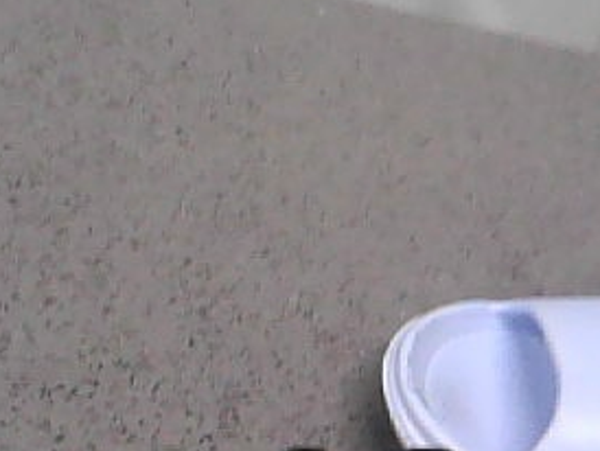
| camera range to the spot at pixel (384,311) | 39.3 cm. |
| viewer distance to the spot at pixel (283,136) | 47.3 cm. |
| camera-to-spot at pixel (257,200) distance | 43.1 cm. |
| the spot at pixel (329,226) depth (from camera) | 42.8 cm. |
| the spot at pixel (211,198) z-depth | 42.5 cm. |
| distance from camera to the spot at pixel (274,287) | 39.1 cm. |
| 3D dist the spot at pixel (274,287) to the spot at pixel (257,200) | 5.2 cm. |
